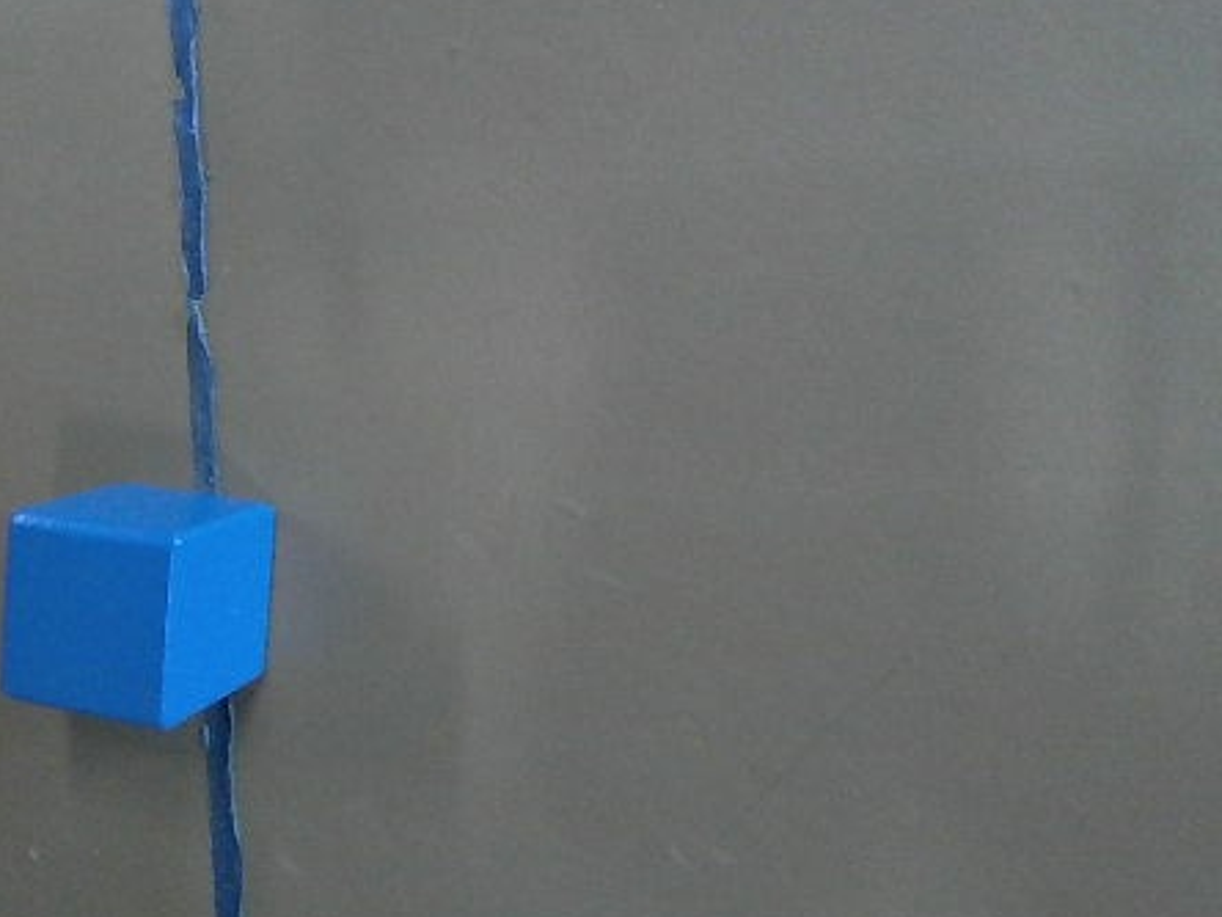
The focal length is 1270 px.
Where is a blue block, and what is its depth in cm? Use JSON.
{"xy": [136, 585], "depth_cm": 31.3}
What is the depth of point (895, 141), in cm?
30.9
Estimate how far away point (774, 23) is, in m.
0.315
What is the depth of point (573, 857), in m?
0.339
